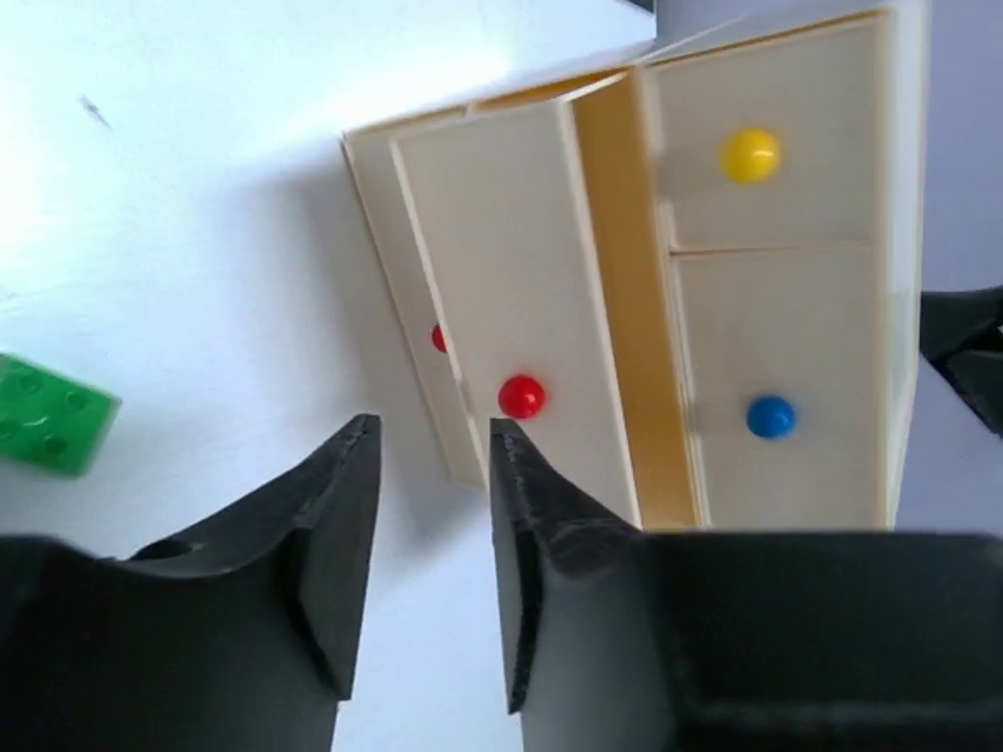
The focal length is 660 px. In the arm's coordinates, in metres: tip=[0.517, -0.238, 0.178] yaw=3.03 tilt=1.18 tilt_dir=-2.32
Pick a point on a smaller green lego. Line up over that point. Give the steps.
Smaller green lego: at (27, 414)
Where the gripper would land: (109, 394)
Gap right in the image ~ -0.027 m
Gap up in the image ~ -0.004 m
Image right, in the arm's axes = (cos(yaw), sin(yaw)) = (cos(3.03), sin(3.03)) = (-0.994, 0.111)
Image up, in the arm's axes = (-sin(yaw), cos(yaw)) = (-0.111, -0.994)
Move = gap right * image right + gap up * image up = -0.027 * (-0.994, 0.111) + (-0.004) * (-0.111, -0.994) = (0.027, 0.001) m
New position = tip + move = (0.517, -0.238) + (0.027, 0.001) = (0.544, -0.237) m
Distance to move = sqrt(0.027**2 + 0.001**2) = 0.027 m
Lined up to begin with (within 0.02 m)? 0.027 >= 0.02, so no
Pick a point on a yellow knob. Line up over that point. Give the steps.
Yellow knob: at (753, 150)
Where the gripper would land: (109, 394)
Gap right in the image ~ 0.132 m
Gap up in the image ~ 0.086 m
Image right, in the arm's axes = (cos(yaw), sin(yaw)) = (cos(3.03), sin(3.03)) = (-0.994, 0.111)
Image up, in the arm's axes = (-sin(yaw), cos(yaw)) = (-0.111, -0.994)
Move = gap right * image right + gap up * image up = 0.132 * (-0.994, 0.111) + 0.086 * (-0.111, -0.994) = (-0.141, -0.071) m
New position = tip + move = (0.517, -0.238) + (-0.141, -0.071) = (0.376, -0.309) m
Distance to move = sqrt((-0.141)**2 + (-0.071)**2) = 0.158 m
Lined up to begin with (within 0.02 m)? 0.158 >= 0.02, so no
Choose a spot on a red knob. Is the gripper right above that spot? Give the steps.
Red knob: at (523, 397)
Where the gripper would land: (109, 394)
Gap right in the image ~ 0.115 m
Gap up in the image ~ -0.005 m
Image right, in the arm's axes = (cos(yaw), sin(yaw)) = (cos(3.03), sin(3.03)) = (-0.994, 0.111)
Image up, in the arm's axes = (-sin(yaw), cos(yaw)) = (-0.111, -0.994)
Move = gap right * image right + gap up * image up = 0.115 * (-0.994, 0.111) + (-0.005) * (-0.111, -0.994) = (-0.114, 0.018) m
New position = tip + move = (0.517, -0.238) + (-0.114, 0.018) = (0.403, -0.220) m
Distance to move = sqrt((-0.114)**2 + 0.018**2) = 0.115 m
Lined up (within 0.02 m)? 0.115 >= 0.02, so no
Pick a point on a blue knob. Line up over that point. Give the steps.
Blue knob: at (772, 417)
Where the gripper would land: (109, 394)
Gap right in the image ~ 0.182 m
Gap up in the image ~ -0.014 m
Image right, in the arm's axes = (cos(yaw), sin(yaw)) = (cos(3.03), sin(3.03)) = (-0.994, 0.111)
Image up, in the arm's axes = (-sin(yaw), cos(yaw)) = (-0.111, -0.994)
Move = gap right * image right + gap up * image up = 0.182 * (-0.994, 0.111) + (-0.014) * (-0.111, -0.994) = (-0.179, 0.034) m
New position = tip + move = (0.517, -0.238) + (-0.179, 0.034) = (0.338, -0.204) m
Distance to move = sqrt((-0.179)**2 + 0.034**2) = 0.182 m
Lined up to begin with (within 0.02 m)? 0.182 >= 0.02, so no
